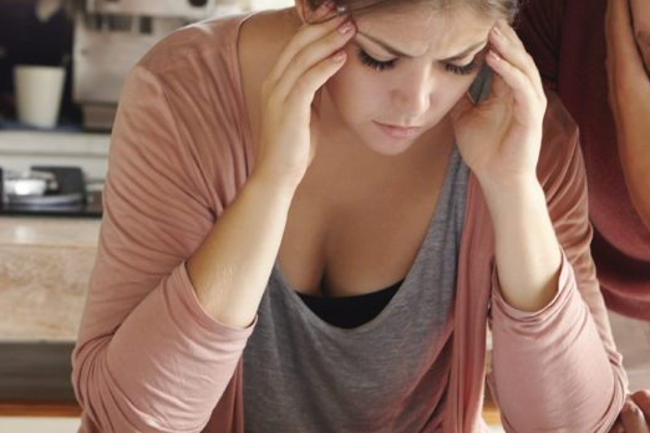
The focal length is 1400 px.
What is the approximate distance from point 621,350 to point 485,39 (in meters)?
0.85

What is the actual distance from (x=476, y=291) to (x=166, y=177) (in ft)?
1.08

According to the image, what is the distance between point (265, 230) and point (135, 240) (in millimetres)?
140

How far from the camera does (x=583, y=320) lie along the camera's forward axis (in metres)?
1.29

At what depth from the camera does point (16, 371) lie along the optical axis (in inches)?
103

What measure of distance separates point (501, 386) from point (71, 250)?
3.64ft

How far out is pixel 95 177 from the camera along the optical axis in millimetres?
3527

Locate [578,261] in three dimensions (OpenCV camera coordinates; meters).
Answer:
(0.26, 0.05, 1.40)

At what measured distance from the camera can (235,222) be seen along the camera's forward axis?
1.24 m

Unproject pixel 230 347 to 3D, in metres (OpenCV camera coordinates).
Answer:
(-0.08, 0.12, 1.24)

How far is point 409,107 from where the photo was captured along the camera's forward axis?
1.24 m

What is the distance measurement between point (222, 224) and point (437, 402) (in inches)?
14.0

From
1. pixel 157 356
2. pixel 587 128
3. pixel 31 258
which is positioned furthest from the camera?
pixel 31 258

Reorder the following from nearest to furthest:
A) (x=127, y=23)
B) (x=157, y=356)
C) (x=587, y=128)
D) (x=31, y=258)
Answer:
(x=157, y=356) < (x=587, y=128) < (x=31, y=258) < (x=127, y=23)

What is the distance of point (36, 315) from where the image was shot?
7.42ft

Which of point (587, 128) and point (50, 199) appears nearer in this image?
point (587, 128)

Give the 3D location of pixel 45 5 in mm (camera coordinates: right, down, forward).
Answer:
(-783, -592, 3966)

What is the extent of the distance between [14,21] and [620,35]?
298 centimetres

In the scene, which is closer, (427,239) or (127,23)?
(427,239)

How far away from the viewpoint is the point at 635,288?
71.9 inches

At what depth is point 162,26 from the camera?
3725mm

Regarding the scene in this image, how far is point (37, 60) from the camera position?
168 inches

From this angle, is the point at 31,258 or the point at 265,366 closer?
the point at 265,366
